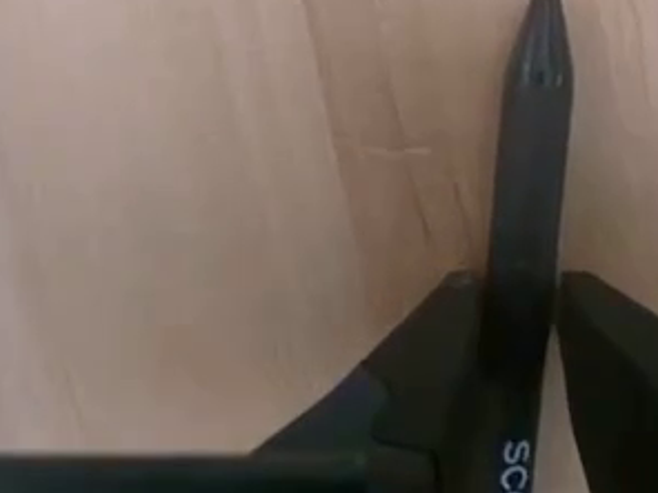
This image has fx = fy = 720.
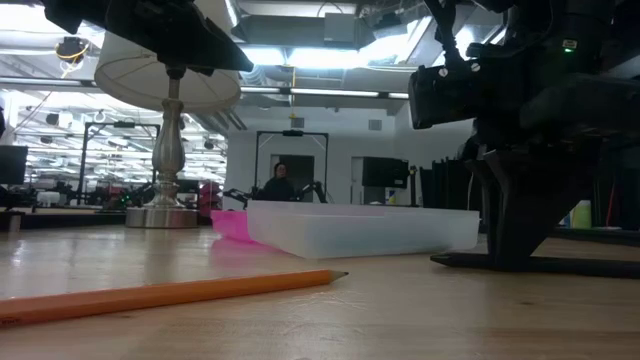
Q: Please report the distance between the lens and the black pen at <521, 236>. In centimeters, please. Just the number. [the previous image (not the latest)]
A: 9.4
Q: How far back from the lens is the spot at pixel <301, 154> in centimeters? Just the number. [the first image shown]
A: 10.2
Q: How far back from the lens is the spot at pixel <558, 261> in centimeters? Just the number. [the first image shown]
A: 9.8
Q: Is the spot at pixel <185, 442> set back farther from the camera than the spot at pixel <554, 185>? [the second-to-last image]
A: Yes.
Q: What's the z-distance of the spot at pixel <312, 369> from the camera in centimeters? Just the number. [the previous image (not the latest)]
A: 10.9
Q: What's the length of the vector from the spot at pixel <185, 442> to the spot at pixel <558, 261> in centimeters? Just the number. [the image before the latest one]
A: 6.1
